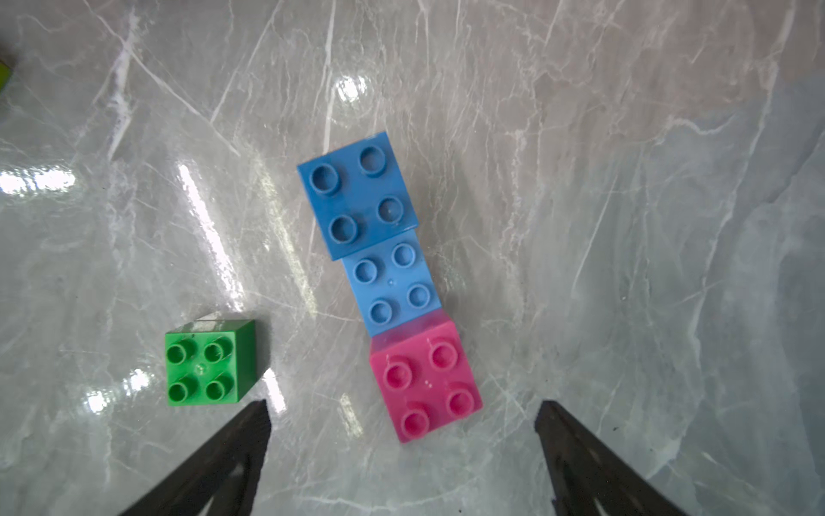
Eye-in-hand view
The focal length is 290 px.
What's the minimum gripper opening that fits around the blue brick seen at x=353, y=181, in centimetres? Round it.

Approx. 3 centimetres

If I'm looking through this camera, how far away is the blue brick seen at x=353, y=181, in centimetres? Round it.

Approx. 10 centimetres

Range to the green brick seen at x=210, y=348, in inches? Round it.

Approx. 5 inches

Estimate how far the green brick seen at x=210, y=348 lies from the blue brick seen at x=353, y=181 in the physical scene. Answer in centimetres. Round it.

Approx. 10 centimetres

